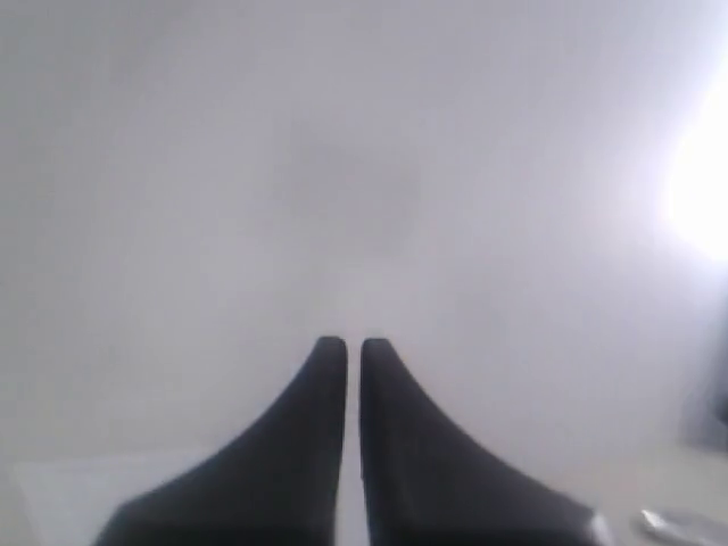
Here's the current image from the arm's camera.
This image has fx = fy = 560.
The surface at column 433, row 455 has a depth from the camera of 2.7 inches.
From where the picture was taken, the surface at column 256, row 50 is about 20.3 inches away.
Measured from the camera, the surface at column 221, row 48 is 19.7 inches away.
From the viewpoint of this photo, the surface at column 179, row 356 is 22.9 inches away.
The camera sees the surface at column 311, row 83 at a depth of 21.5 inches.
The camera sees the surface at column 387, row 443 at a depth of 2.8 inches.
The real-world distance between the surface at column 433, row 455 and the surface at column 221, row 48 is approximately 19.6 inches.
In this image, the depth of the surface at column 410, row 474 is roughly 2.5 inches.
